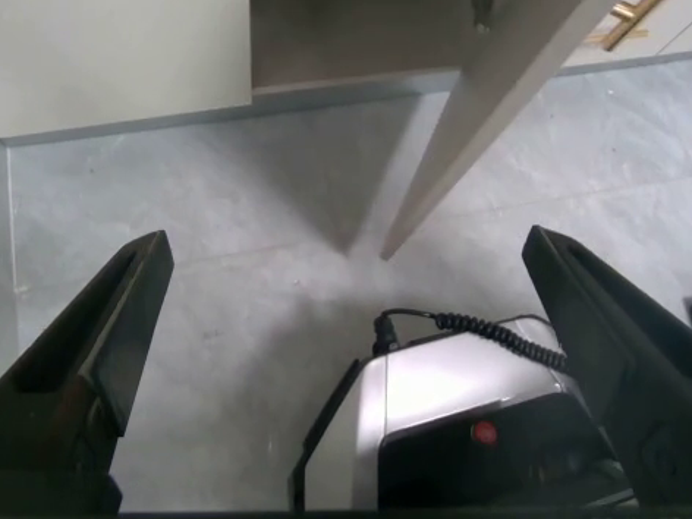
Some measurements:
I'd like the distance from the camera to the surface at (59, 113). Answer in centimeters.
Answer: 68.6
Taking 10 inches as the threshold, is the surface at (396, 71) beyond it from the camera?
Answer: Yep
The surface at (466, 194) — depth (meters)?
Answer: 0.960
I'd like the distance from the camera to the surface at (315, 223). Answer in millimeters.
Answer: 887
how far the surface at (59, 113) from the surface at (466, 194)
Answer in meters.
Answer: 0.723
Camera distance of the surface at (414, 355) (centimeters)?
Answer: 57.7
